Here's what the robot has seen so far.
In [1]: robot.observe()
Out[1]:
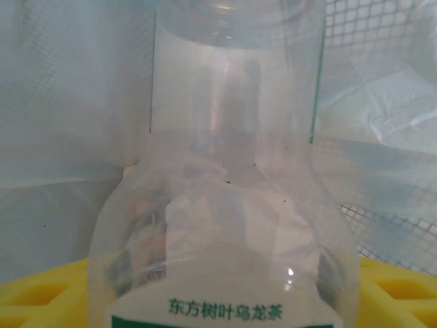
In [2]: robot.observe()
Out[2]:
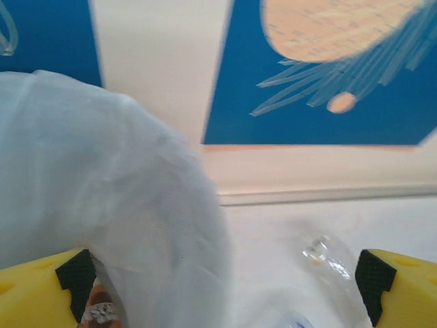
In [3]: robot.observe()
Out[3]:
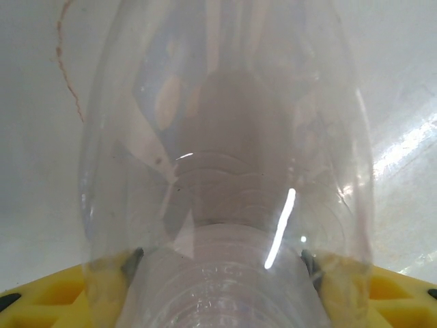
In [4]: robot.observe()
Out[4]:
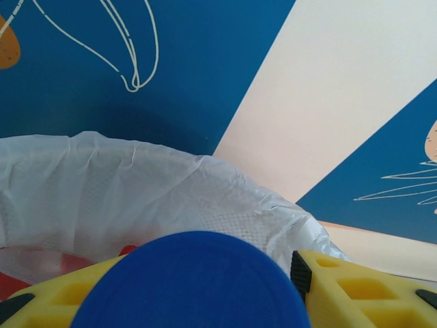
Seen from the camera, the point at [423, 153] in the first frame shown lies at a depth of thirty-seven centimetres.
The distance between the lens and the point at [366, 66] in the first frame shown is twenty-one centimetres.
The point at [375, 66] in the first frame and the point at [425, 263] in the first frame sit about twenty-seven centimetres from each other.
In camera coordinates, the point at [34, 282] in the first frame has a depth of seven centimetres.
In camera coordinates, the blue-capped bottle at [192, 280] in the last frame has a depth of six centimetres.
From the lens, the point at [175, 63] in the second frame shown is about twenty-nine centimetres away.
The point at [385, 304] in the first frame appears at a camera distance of six centimetres.
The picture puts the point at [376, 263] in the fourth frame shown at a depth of forty-nine centimetres.
